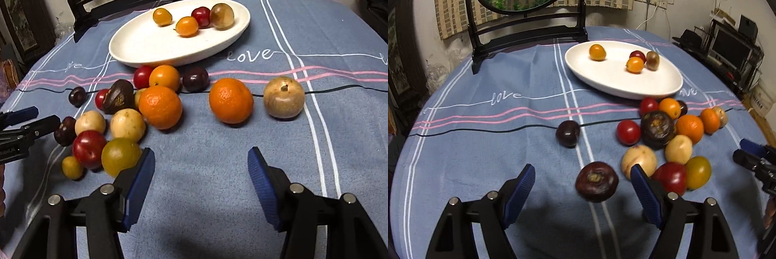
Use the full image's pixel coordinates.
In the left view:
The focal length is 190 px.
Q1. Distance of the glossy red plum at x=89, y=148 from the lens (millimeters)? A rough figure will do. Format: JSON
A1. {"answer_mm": 160}

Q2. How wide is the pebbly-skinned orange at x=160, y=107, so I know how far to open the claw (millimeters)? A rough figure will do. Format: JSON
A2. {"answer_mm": 39}

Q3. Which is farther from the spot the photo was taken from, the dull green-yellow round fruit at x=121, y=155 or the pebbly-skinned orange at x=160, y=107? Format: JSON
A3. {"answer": "pebbly-skinned orange"}

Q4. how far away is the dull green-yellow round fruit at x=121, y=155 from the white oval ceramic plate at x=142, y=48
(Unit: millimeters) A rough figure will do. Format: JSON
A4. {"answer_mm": 228}

